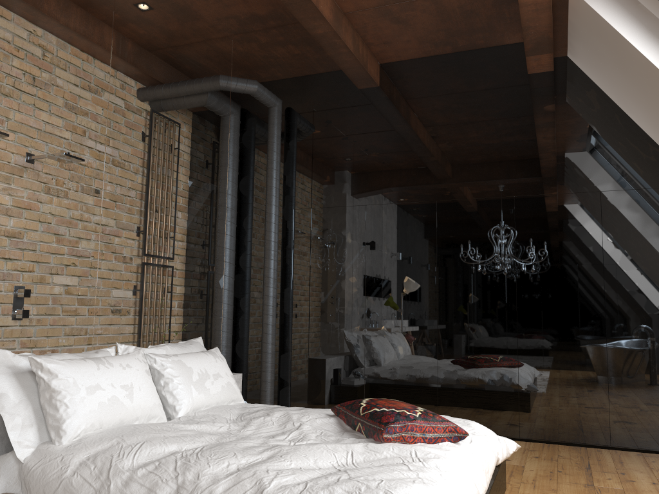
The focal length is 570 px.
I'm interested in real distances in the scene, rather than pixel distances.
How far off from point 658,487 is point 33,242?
3.82 metres

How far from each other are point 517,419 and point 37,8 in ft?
14.4

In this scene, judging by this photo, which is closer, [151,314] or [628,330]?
[151,314]

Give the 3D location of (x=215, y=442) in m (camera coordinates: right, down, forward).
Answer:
(-0.53, 0.91, 2.66)

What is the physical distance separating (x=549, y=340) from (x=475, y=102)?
2139 millimetres

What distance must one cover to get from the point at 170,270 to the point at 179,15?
1931mm

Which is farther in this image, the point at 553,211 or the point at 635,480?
the point at 553,211

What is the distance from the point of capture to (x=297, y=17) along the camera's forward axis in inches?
165

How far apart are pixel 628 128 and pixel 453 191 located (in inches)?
57.3

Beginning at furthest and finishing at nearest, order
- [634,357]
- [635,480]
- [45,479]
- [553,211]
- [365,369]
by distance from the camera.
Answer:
[365,369]
[553,211]
[634,357]
[635,480]
[45,479]

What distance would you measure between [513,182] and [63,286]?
11.7 ft

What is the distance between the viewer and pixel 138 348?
11.2 ft

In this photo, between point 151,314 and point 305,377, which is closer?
point 151,314

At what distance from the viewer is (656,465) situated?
3872 millimetres

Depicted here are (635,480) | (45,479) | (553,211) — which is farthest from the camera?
(553,211)

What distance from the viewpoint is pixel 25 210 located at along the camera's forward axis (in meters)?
3.02

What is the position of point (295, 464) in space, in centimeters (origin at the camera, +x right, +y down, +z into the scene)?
(-13, 86, 225)

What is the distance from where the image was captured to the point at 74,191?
3.33 meters

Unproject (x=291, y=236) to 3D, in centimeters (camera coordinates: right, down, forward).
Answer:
(-37, -10, 558)

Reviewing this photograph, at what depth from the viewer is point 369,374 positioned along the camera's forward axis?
202 inches

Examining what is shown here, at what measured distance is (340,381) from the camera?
17.2ft

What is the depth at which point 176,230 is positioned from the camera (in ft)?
13.8

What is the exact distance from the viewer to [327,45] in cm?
462
